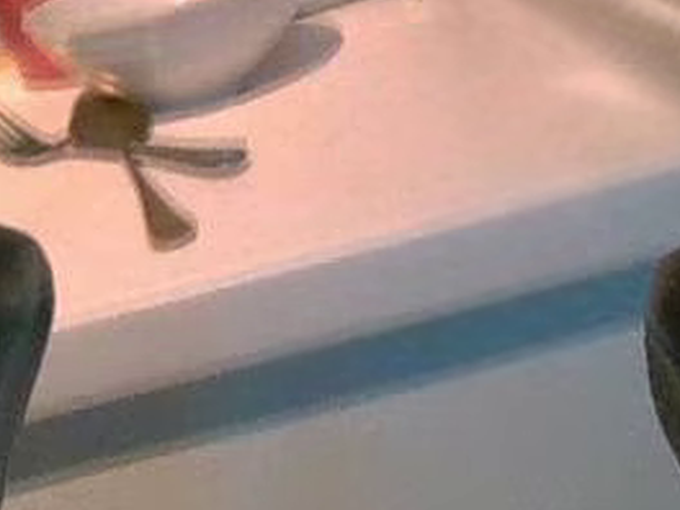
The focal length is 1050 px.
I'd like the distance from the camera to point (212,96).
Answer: 0.554 m.
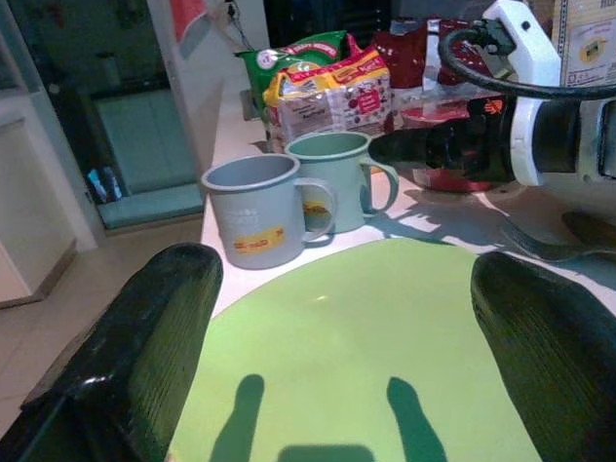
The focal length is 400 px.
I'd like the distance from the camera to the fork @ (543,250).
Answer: 0.303 m.
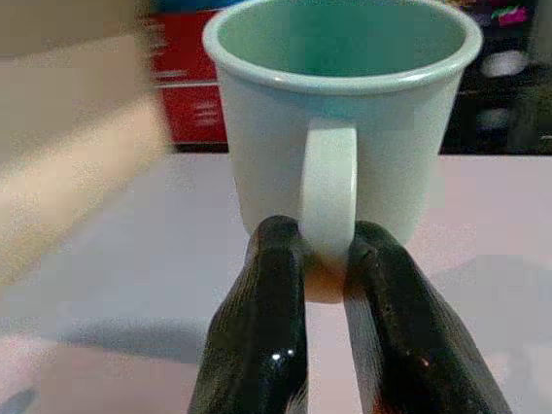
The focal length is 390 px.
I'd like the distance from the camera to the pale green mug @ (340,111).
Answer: 0.091 m.
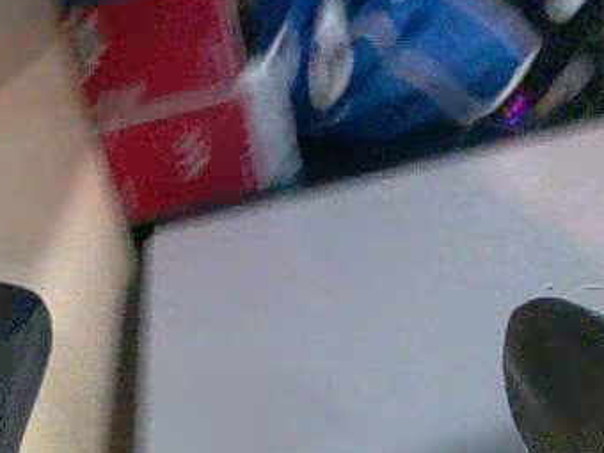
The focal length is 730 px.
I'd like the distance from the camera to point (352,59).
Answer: 0.773 m.
